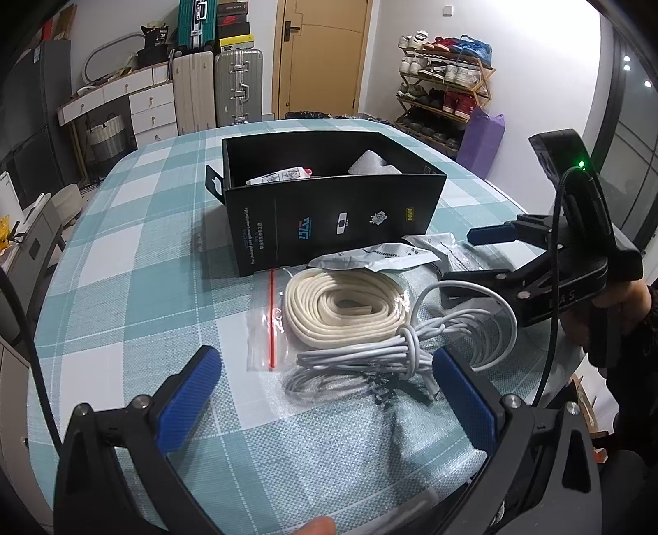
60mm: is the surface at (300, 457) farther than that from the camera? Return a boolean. True
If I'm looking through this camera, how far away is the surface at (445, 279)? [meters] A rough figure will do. 0.17m
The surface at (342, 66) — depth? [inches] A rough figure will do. 73in
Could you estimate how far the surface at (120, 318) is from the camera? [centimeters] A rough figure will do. 14cm
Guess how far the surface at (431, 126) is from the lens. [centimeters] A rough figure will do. 142cm
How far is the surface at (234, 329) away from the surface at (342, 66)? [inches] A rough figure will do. 106in
